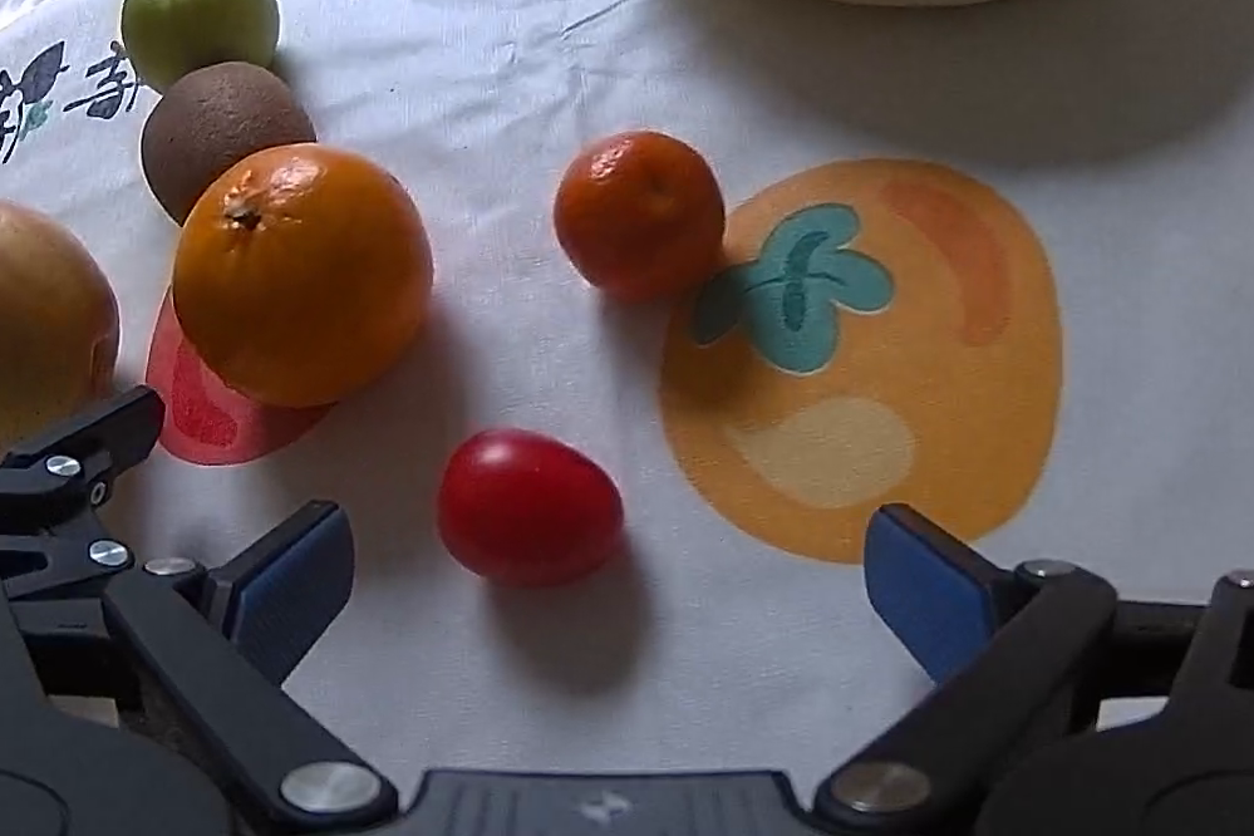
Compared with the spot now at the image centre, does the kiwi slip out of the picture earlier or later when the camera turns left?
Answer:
later
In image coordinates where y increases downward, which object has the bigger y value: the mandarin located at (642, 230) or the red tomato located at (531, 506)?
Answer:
the red tomato
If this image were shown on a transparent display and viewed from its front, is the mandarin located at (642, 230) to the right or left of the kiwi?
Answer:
right
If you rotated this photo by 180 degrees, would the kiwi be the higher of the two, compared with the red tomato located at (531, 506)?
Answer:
no
